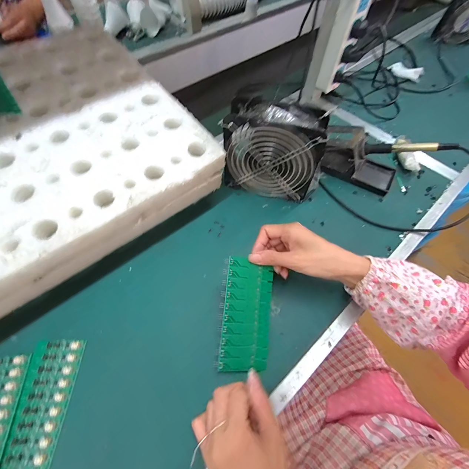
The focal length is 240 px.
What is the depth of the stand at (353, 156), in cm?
45.0
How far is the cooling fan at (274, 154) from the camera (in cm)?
39.7
